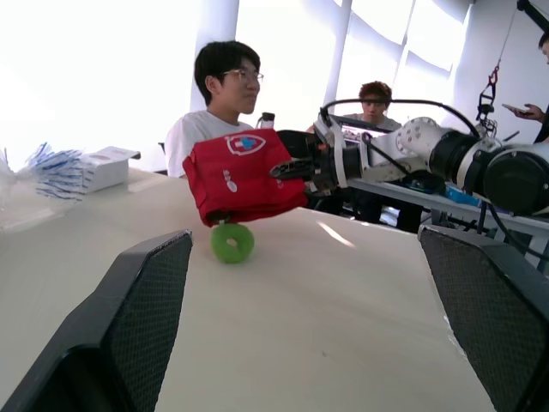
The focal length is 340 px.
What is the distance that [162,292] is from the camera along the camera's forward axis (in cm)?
7.9

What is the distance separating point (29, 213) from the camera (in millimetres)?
484

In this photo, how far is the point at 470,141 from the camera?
388 mm

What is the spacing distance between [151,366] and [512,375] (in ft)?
0.238

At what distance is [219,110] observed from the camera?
41.68 inches

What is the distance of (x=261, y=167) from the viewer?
1.578 feet

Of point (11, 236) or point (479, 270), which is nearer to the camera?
point (479, 270)

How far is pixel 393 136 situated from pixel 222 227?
0.867 feet

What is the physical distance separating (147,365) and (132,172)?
31.04 inches

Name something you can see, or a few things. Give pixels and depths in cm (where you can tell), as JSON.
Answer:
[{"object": "green ring", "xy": [232, 242]}, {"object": "pouch", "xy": [243, 174], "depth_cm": 47.2}]

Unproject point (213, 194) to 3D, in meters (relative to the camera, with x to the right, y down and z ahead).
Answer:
(-0.083, -0.016, 0.450)

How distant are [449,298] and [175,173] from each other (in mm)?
920

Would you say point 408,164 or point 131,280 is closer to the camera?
point 131,280

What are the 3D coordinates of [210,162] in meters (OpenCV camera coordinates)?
(-0.091, -0.062, 0.475)

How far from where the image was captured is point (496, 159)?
35.1 centimetres

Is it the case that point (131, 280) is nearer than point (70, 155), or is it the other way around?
point (131, 280)

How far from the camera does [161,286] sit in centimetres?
7.9

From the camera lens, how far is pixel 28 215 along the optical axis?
476mm
